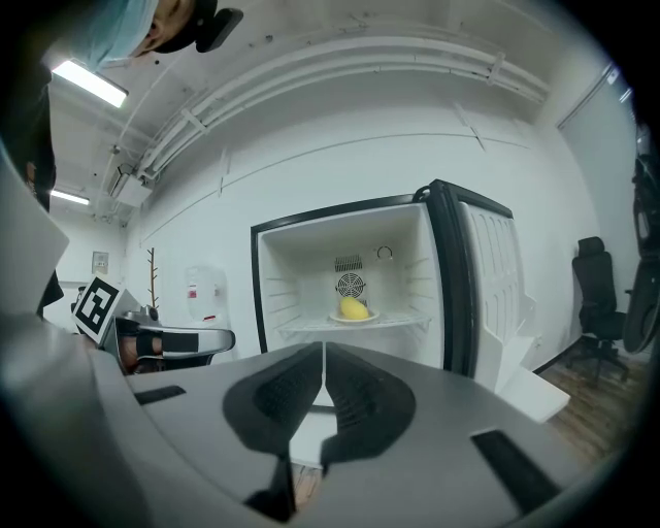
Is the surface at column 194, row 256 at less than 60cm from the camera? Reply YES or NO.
NO
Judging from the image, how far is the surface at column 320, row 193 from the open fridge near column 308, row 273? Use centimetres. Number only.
75.6
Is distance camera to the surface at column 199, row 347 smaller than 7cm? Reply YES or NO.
NO
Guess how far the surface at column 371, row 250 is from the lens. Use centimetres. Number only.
49.4
